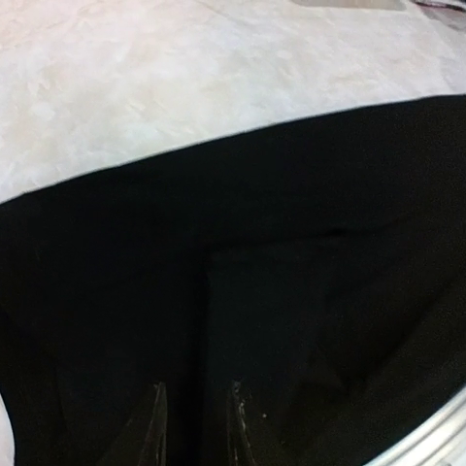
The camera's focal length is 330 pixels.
**Question:** Must the jaws be moved left so they line up with the black cloth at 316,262?
**Answer:** Nope.

**Question:** Along the gripper's pointing direction, would the black cloth lie beyond a 30 cm advance?
**Answer:** Nope.

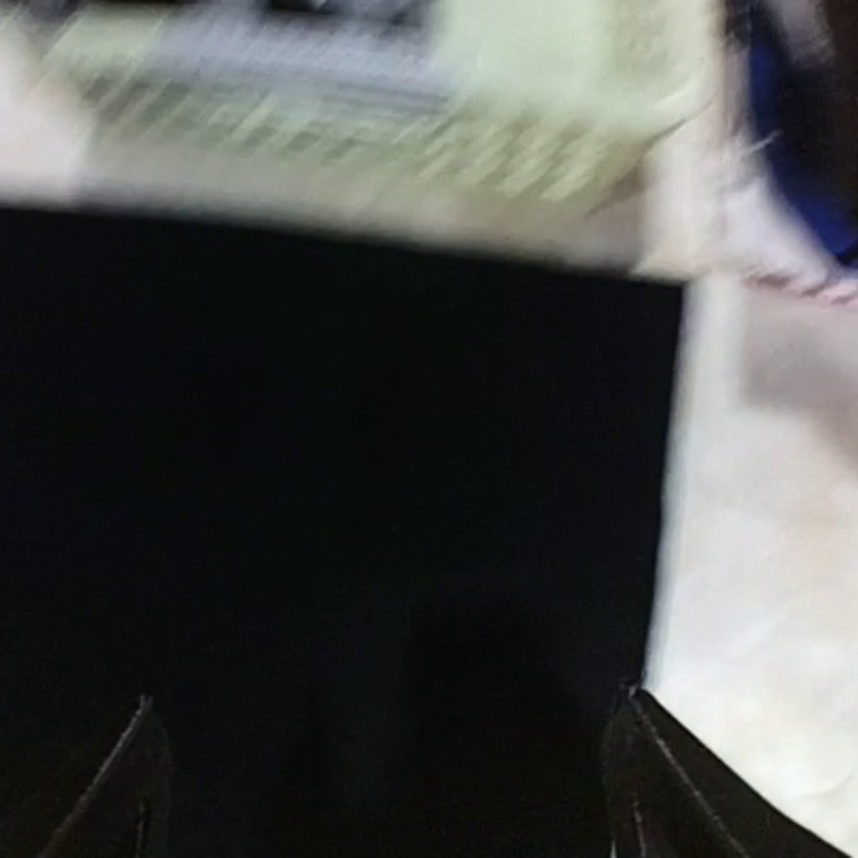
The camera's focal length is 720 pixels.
**Question:** Must the jaws be moved left so they line up with the black cloth at 47,466?
**Answer:** Yep.

**Question:** Along the gripper's pointing direction, would the black cloth at 47,466 lie beyond a 8 cm advance?
**Answer:** Yep.

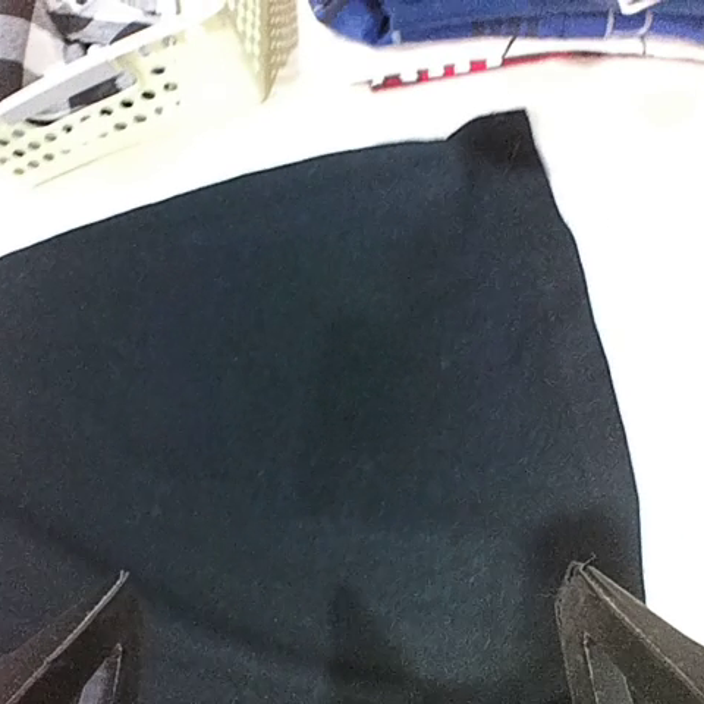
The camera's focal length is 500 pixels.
**Question:** Must the jaws be moved left so they line up with the white basket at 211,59?
**Answer:** Yep.

**Question:** Along the gripper's pointing direction, would the black cloth at 305,395 lie beyond a 6 cm advance?
**Answer:** Yep.

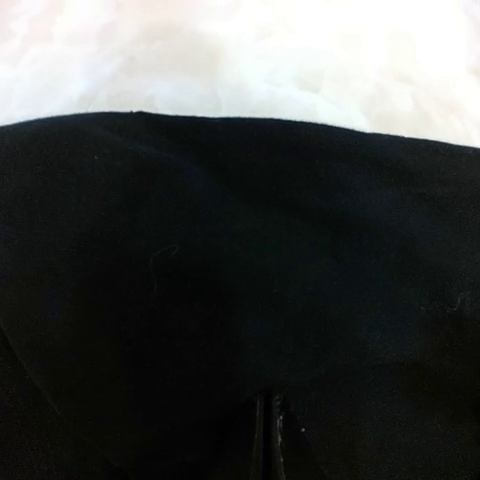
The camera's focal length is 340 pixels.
**Question:** Must the jaws be moved left so they line up with the black cloth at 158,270?
**Answer:** Yep.

